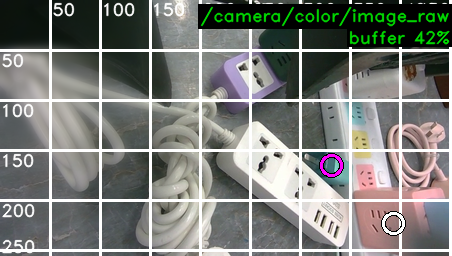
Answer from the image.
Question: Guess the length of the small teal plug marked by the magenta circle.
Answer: 52 millimetres

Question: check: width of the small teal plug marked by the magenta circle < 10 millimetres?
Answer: No

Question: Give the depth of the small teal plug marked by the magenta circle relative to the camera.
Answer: 238 millimetres

